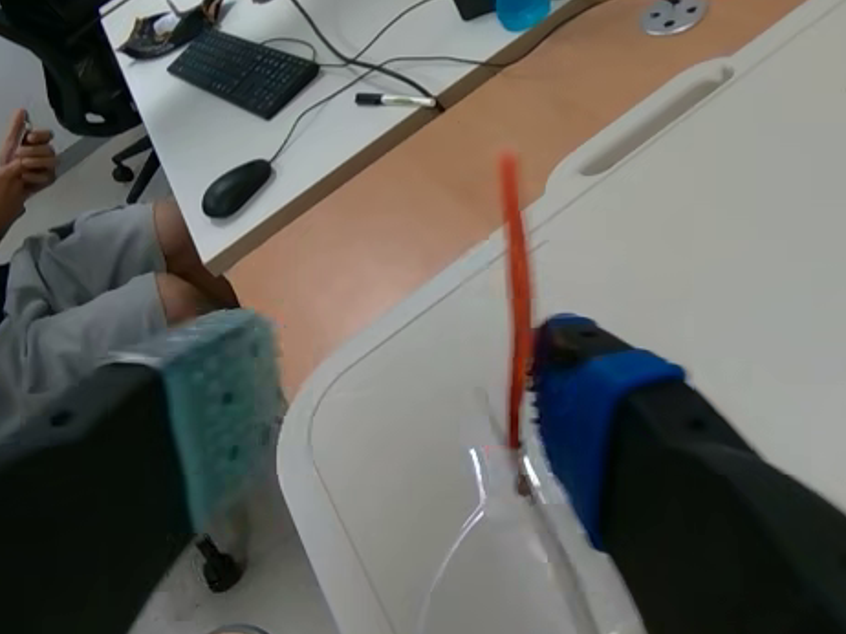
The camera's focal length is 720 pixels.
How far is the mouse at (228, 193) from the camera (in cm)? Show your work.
Actual size ≈ 10.3 cm
Edge pixels: (204, 212), (269, 164)
Size in pixels = √((269 − 204)² + (212 − 164)²) = 81 px
Depth = focal length × actual size / size in pixels = 720 × 10.3 / 81 = 91.6 cm
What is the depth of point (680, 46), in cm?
77.8
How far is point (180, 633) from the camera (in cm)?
145.9
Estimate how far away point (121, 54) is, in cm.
142.5
